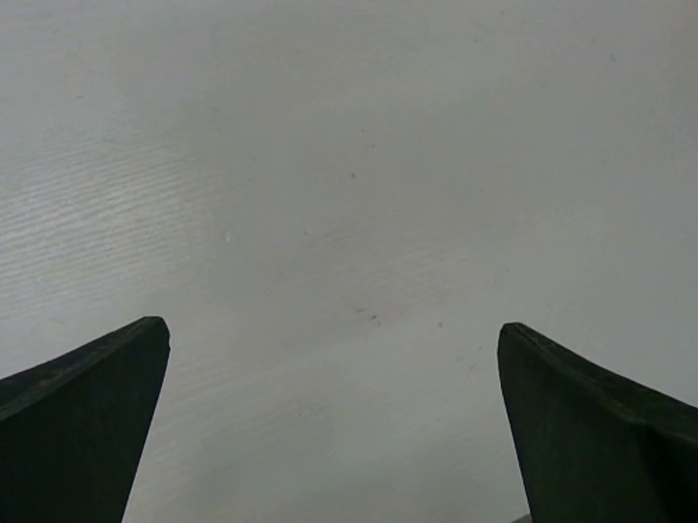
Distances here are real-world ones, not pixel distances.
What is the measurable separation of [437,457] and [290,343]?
0.302 ft

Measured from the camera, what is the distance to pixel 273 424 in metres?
0.253

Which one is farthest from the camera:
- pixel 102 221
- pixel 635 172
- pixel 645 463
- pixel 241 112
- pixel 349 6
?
pixel 635 172

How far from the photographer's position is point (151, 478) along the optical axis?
239 mm

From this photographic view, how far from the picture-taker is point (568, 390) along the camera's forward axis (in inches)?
3.97

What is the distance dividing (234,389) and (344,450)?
0.060 m

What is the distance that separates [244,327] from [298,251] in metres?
0.045

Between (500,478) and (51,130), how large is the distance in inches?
10.81

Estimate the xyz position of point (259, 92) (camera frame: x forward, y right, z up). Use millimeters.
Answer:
(277, -45, 85)

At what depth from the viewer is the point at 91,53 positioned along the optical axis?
0.262 m

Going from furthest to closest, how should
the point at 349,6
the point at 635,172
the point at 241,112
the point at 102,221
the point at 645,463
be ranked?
the point at 635,172, the point at 349,6, the point at 241,112, the point at 102,221, the point at 645,463

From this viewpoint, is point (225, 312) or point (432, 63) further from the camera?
point (432, 63)

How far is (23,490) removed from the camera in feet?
0.280

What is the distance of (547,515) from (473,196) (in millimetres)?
203

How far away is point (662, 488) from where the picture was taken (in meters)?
0.071

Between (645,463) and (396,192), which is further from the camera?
(396,192)

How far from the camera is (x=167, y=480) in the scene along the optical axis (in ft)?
0.787

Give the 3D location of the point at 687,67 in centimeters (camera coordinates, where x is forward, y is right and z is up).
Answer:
(33.9, 21.1, 12.1)

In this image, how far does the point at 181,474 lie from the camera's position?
0.241m

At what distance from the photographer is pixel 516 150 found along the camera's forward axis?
0.996 feet

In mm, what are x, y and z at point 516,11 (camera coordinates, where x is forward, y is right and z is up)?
(318, 98, 146)

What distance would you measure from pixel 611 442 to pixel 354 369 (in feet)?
0.612

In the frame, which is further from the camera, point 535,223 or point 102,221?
point 535,223
